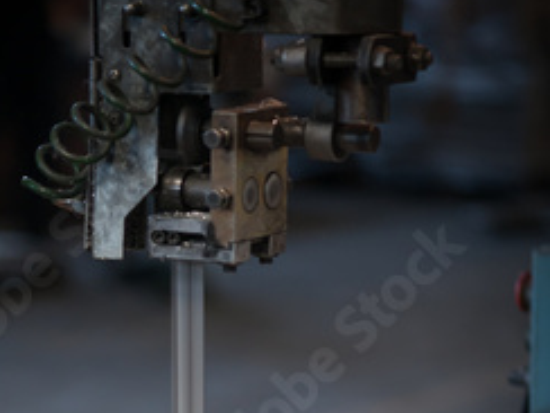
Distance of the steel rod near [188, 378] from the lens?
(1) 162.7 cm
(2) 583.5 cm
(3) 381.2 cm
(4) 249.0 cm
(1)
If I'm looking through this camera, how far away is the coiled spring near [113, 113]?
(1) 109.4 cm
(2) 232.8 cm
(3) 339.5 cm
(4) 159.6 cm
(4)
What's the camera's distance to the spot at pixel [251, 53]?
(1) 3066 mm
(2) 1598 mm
(2)
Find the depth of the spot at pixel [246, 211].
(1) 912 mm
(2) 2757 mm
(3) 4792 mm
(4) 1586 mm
(4)
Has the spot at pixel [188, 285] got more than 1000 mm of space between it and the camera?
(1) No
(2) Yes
(2)
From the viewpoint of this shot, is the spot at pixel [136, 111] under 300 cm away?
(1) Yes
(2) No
(1)
